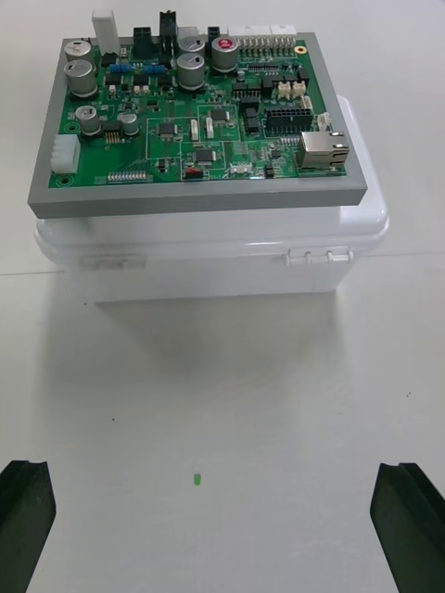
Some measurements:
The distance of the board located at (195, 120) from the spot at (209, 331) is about 17.9 cm.
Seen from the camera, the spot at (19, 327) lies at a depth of 32.9 cm.
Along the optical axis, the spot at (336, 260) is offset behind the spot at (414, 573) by 17.8 cm.
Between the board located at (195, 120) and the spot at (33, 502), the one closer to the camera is the spot at (33, 502).
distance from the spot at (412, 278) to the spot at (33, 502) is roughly 37.3 cm
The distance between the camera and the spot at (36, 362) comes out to 31.7 cm.
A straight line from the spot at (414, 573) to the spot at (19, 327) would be 33.6 cm long.
